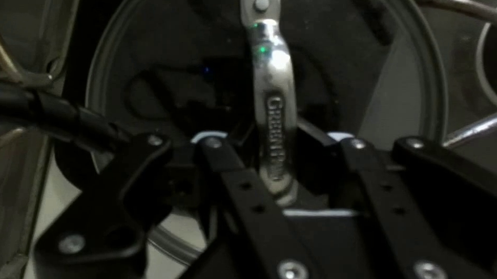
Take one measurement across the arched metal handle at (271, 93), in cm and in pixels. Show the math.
Real size ~ 1.6 cm
Opposite edges: (253, 96), (295, 91)
Size in pixels = sqrt((295 - 253)**2 + (96 - 91)**2) = 42 px
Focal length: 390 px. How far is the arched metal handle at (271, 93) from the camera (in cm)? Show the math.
Distance = focal length * real size / size in pixels = 390 * 1.6 / 42 = 14.9 cm
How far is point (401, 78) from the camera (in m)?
0.187
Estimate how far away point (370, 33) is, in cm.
18.5
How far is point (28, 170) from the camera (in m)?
0.248
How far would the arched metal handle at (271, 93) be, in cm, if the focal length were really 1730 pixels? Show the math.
Distance = focal length * real size / size in pixels = 1730 * 1.6 / 42 = 65.9 cm
